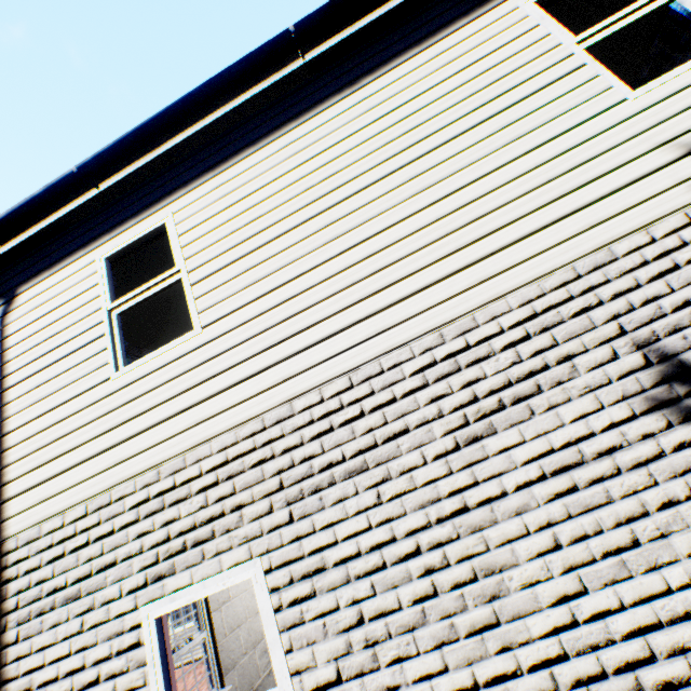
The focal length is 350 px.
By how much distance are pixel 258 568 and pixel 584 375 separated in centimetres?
256

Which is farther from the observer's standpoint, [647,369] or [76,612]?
[76,612]

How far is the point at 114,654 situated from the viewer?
254 cm

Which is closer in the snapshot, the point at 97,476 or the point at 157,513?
the point at 157,513

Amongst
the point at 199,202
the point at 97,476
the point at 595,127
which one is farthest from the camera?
the point at 199,202

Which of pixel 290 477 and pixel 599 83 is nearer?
pixel 290 477

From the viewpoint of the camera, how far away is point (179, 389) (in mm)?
3072

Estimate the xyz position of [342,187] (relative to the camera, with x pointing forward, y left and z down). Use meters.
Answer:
(3.23, 0.03, -1.48)

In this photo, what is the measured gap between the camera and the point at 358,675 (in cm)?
209

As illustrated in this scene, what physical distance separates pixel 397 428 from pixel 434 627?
1.17 metres

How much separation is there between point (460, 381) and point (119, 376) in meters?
3.09

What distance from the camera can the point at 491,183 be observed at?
281cm

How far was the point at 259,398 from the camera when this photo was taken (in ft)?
9.26

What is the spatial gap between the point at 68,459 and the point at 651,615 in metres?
4.40

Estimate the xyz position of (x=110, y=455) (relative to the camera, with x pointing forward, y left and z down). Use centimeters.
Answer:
(307, 209, 97)

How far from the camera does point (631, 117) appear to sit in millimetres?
2643

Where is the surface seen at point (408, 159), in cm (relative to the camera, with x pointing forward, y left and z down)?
(311, -57, -168)

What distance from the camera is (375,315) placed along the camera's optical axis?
2.75 metres

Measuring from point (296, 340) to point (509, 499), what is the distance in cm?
189

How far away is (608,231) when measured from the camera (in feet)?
8.01

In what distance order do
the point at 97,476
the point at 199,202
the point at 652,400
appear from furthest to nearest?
the point at 199,202 > the point at 97,476 > the point at 652,400

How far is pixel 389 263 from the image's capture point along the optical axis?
285 centimetres

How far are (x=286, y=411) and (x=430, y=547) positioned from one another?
1.36m
